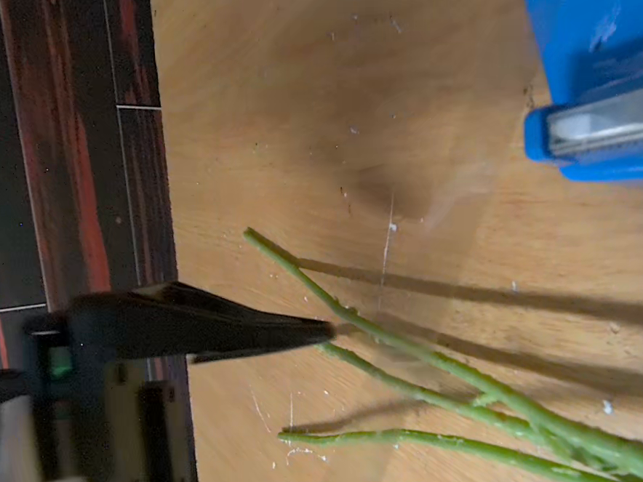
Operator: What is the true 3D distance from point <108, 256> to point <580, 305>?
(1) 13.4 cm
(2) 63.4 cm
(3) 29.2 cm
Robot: 2
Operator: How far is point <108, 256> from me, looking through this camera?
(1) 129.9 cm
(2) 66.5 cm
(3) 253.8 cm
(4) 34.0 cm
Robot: 2
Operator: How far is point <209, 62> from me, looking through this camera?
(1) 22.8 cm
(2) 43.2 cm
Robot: 2
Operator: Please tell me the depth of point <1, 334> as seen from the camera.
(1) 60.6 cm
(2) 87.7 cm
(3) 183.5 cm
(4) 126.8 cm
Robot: 1
